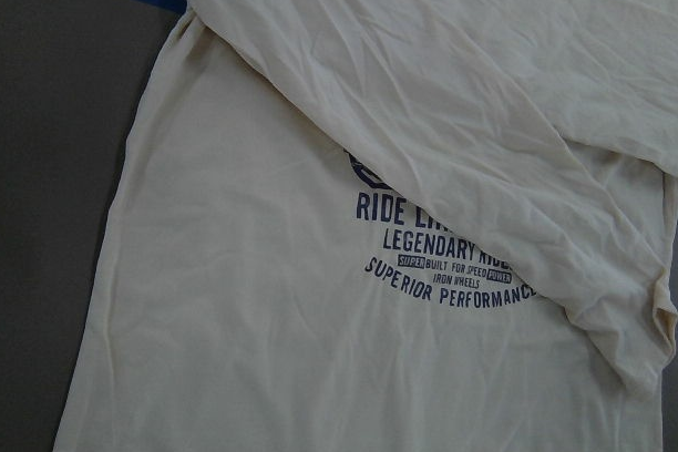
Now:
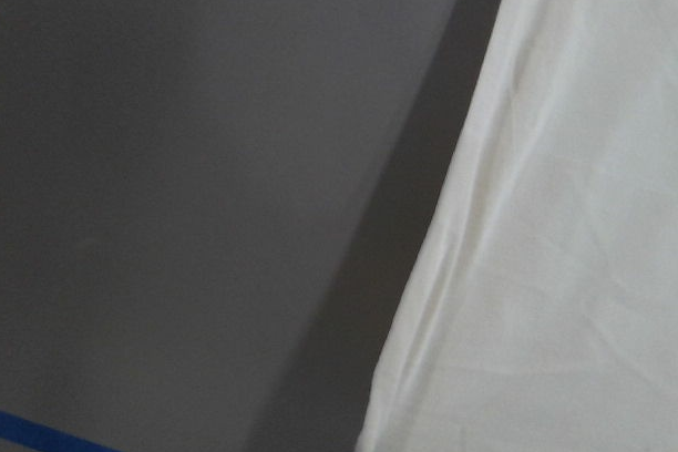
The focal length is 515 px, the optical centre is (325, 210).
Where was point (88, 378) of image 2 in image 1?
out of view
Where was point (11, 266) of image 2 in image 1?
out of view
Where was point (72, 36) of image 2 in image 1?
out of view
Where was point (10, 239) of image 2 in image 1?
out of view
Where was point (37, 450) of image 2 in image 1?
out of view
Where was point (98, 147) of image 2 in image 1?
out of view
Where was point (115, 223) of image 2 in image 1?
out of view
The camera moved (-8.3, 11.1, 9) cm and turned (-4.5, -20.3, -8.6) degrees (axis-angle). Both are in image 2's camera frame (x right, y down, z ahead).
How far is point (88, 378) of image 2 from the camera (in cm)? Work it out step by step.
In image 1: out of view, so can't triangulate
Depth ≈ 19.2 cm
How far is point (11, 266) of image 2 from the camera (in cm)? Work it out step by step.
In image 1: out of view, so can't triangulate
Depth ≈ 19.1 cm
